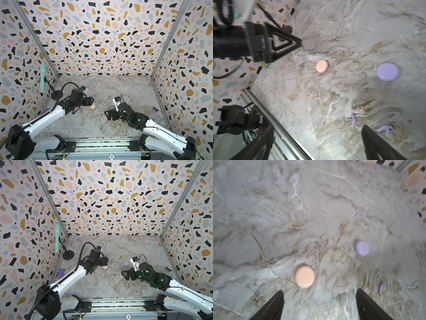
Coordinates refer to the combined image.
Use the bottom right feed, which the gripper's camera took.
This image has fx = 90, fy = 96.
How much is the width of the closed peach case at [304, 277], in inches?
About 1.9 inches, judging by the image.

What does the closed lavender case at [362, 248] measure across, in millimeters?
Maybe 51 millimeters.

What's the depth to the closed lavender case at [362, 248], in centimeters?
Depth: 29.8 centimeters.

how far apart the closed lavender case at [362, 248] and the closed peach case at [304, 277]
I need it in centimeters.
It comes to 20.2 centimeters.

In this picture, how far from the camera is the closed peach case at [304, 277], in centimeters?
22.4 centimeters from the camera.

